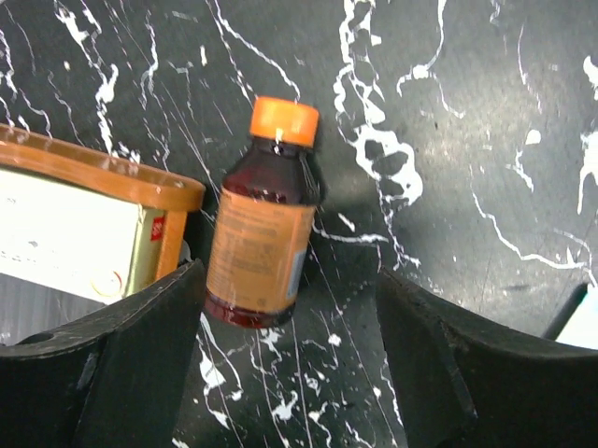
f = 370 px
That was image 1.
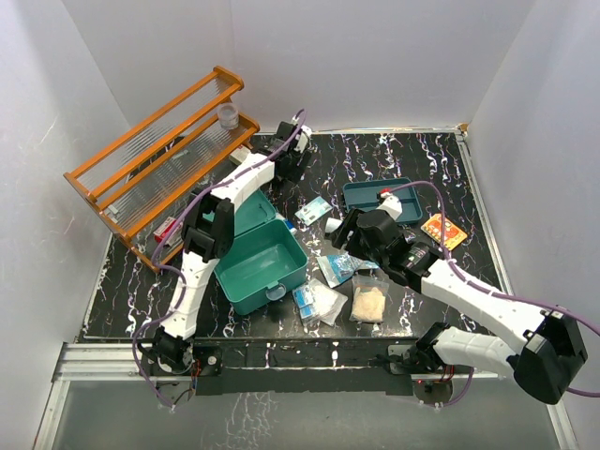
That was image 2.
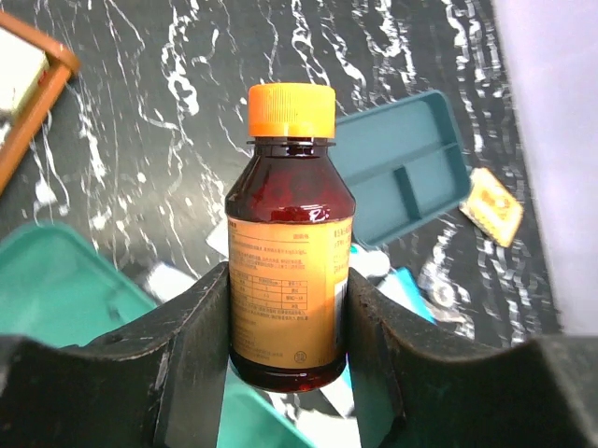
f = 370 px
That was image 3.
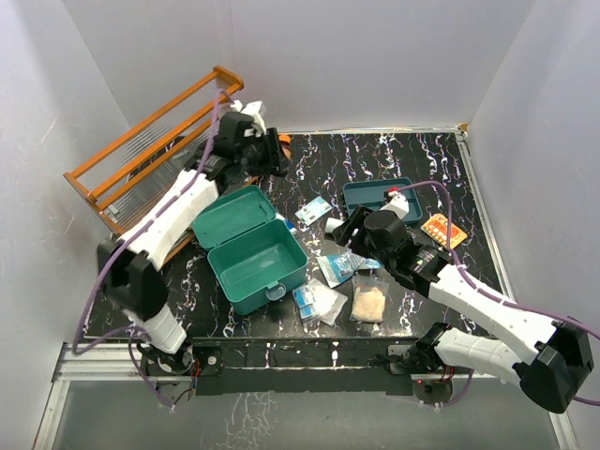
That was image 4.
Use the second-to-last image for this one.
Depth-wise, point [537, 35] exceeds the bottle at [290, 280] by 480 mm.
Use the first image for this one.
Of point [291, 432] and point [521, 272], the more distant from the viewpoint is point [291, 432].
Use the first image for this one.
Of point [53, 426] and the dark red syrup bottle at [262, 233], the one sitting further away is the dark red syrup bottle at [262, 233].
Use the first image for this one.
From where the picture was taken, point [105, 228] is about 173 mm away.
